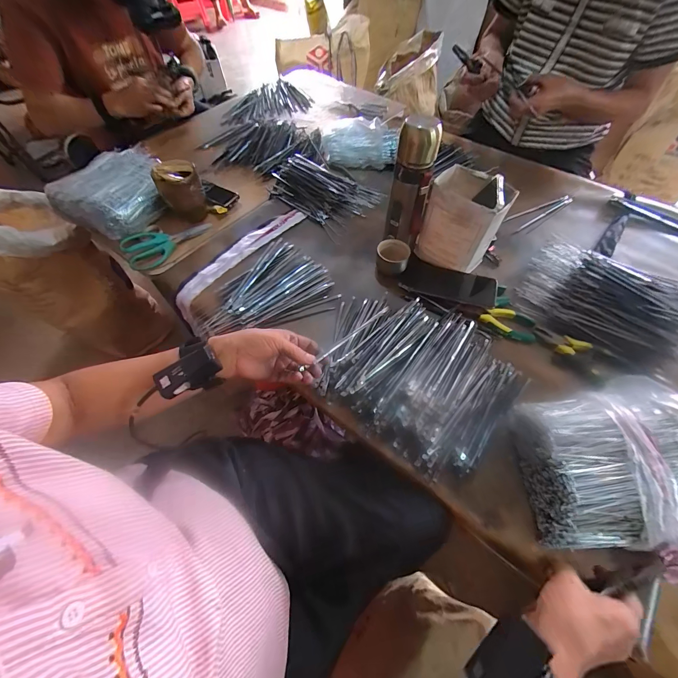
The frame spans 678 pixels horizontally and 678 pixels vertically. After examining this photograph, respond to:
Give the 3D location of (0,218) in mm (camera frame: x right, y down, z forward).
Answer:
(-1005, -356, 910)

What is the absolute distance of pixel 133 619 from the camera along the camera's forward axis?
7.67 inches

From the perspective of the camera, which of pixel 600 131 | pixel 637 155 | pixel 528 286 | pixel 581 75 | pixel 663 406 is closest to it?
pixel 663 406

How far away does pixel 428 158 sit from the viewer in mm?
479

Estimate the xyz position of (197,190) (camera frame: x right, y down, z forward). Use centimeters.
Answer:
(-29.3, -30.6, 63.3)

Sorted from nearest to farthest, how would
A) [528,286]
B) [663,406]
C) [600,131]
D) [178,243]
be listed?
1. [663,406]
2. [528,286]
3. [178,243]
4. [600,131]

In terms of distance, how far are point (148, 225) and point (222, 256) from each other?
19.4 centimetres

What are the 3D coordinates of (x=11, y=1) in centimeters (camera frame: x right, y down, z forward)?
(-68.4, -70.5, 64.0)

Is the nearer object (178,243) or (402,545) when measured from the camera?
(402,545)

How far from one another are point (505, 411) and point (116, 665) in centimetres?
47.4

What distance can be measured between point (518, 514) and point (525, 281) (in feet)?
1.327

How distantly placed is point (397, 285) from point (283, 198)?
1.179ft

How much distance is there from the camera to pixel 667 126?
1466 mm

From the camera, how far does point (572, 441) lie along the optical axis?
1.205 ft

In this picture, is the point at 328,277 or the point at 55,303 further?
the point at 55,303

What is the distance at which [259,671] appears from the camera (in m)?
0.311

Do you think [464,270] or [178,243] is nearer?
[464,270]

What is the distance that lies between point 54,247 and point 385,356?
0.912 meters

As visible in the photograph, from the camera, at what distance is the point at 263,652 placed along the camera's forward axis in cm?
32.1

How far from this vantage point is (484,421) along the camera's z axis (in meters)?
0.450

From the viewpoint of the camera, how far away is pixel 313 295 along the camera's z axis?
22.88 inches

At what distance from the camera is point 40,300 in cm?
88.1

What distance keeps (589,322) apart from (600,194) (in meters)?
0.446
